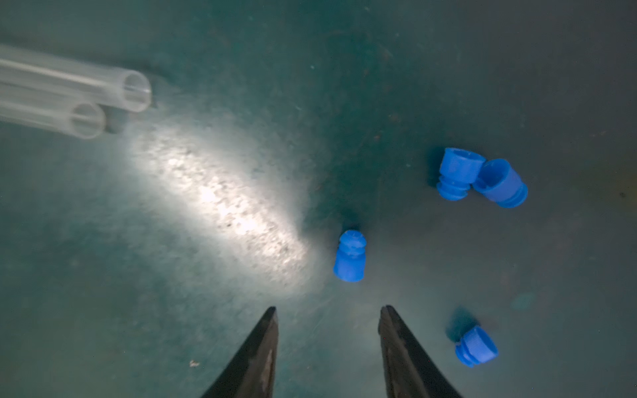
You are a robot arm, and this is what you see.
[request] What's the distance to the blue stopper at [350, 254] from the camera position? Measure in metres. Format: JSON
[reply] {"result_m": 0.111}
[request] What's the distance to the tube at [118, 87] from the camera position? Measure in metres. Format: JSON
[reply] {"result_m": 0.099}
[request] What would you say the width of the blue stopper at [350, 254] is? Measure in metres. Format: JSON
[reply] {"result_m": 0.015}
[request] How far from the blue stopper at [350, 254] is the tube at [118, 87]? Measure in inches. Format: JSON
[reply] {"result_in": 5.0}
